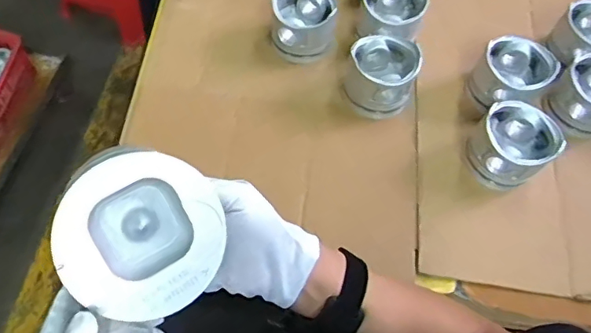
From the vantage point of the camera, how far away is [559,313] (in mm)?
713

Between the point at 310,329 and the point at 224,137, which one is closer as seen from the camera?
the point at 310,329

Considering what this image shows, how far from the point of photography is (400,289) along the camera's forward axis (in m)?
0.443

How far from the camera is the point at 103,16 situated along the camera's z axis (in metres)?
1.833

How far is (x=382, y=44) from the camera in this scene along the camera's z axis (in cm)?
80.0

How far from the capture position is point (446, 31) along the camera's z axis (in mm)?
985

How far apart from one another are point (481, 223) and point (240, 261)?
0.472 metres

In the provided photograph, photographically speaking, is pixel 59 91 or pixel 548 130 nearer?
pixel 548 130

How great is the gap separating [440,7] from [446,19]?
0.032 meters

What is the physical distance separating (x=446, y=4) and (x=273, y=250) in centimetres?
79.0

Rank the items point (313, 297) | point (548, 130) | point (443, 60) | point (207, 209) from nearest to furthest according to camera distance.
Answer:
1. point (207, 209)
2. point (313, 297)
3. point (548, 130)
4. point (443, 60)

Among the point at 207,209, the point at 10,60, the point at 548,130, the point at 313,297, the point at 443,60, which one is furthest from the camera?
the point at 10,60

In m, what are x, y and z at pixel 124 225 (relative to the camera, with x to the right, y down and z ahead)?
(-0.109, 0.037, 0.327)

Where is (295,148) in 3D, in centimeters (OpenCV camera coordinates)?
(0.0, -2.5, 75.3)

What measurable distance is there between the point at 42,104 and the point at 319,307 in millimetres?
1452

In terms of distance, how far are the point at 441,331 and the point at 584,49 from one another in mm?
610

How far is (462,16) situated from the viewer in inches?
39.51

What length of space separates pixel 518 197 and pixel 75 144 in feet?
4.619

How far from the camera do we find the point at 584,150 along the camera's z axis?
3.016 ft

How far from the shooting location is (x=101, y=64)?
6.762 ft

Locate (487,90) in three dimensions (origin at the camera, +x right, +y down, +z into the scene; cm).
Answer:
(28.8, -11.4, 80.4)

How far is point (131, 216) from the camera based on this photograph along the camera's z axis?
12.90 inches
